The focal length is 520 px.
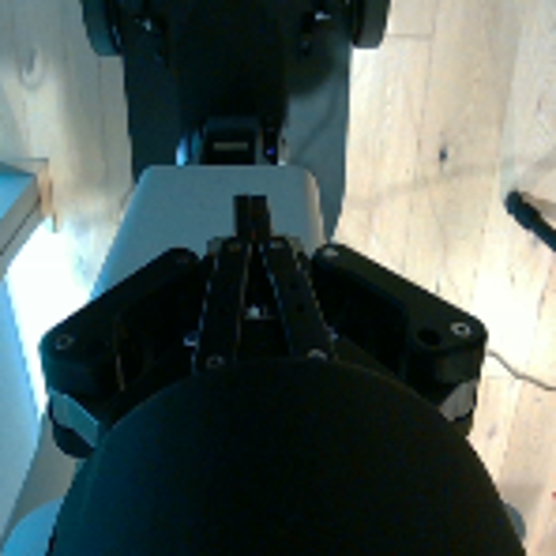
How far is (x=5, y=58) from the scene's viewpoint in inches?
37.71

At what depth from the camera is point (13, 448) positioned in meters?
1.148

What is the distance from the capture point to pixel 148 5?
786mm

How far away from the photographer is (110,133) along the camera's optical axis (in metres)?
1.024

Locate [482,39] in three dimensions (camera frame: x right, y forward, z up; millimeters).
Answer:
(374, 958, 329)

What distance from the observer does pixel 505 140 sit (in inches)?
40.50

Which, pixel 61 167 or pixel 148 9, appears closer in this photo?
pixel 148 9

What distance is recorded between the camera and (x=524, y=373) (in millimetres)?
1232

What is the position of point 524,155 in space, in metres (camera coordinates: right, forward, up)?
(0.480, 1.039, 0.181)

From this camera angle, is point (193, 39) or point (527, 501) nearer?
point (193, 39)

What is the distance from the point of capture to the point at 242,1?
79.9 centimetres

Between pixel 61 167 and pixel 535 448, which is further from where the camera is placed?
pixel 535 448

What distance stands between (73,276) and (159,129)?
42.3 centimetres

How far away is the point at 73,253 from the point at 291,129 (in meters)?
0.563

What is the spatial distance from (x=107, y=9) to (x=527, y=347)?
1.028 meters

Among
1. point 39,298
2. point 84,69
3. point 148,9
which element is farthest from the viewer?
point 39,298

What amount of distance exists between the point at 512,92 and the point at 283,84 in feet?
1.501

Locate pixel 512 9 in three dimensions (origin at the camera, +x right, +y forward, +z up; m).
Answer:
(0.420, 0.940, 0.362)

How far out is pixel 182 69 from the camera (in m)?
0.832

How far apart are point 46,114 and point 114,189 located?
17.8 cm

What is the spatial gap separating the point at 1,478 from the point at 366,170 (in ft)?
3.040

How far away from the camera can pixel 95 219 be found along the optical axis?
1.092 m

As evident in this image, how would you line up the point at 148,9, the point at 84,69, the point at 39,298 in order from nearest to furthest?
the point at 148,9
the point at 84,69
the point at 39,298
